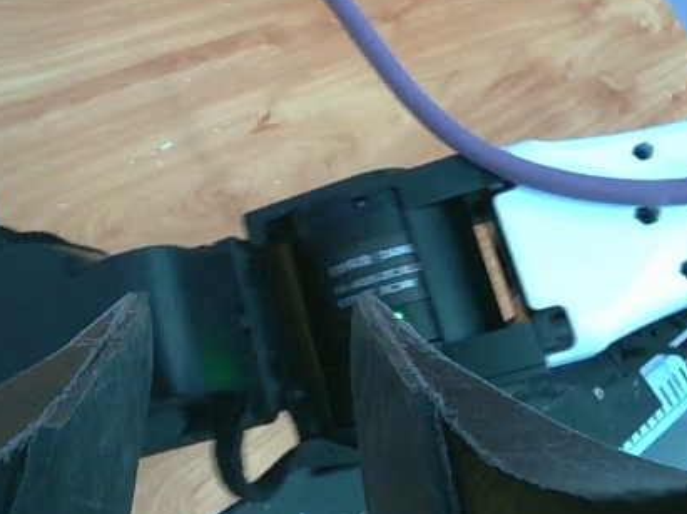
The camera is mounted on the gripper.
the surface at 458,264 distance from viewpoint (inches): 8.0
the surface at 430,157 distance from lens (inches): 21.9
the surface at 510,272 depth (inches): 7.9
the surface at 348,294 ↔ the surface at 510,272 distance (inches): 1.7
